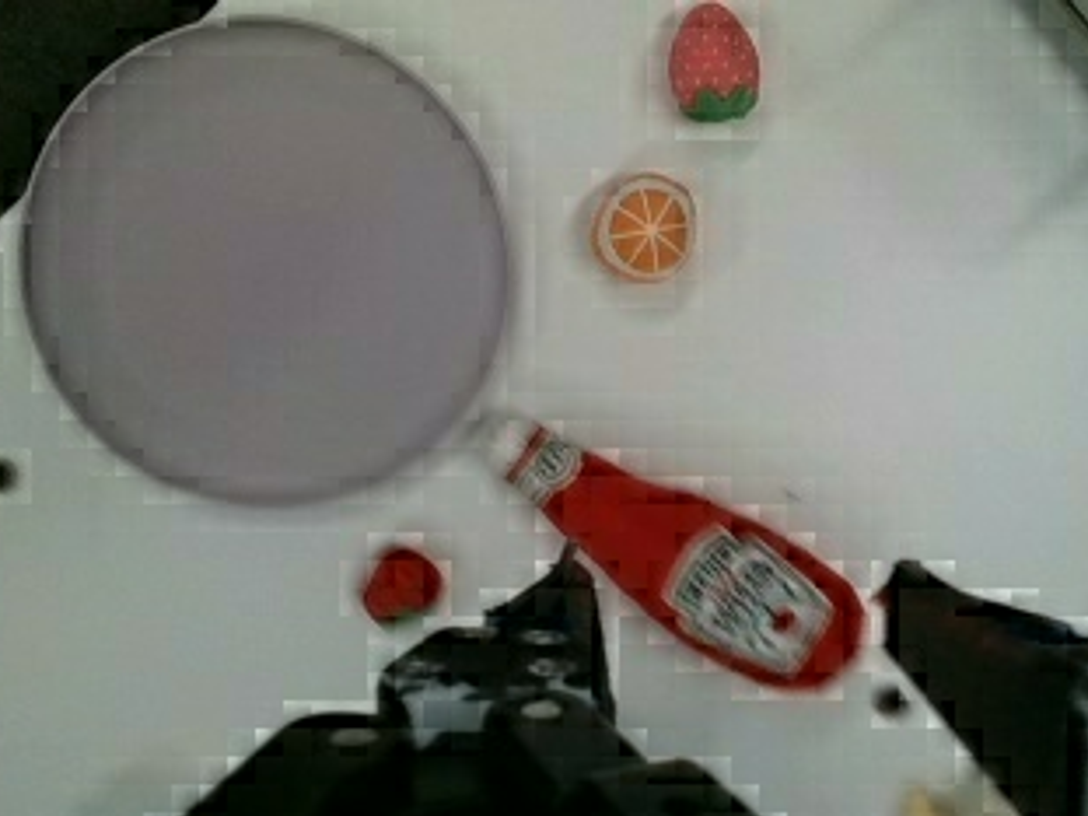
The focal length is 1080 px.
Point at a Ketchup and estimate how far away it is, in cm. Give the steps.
Pixel: (680, 555)
Endpoints: (509, 478), (859, 653)
Size in the image = √((859 - 509)² + (653 - 478)²) = 391 px
Real size ≈ 19.2 cm
Distance = focal length × real size / size in the image = 1080 × 19.2 / 391 = 53.0 cm
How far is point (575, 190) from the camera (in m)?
0.577
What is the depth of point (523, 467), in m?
0.562
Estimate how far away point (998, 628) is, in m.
0.148
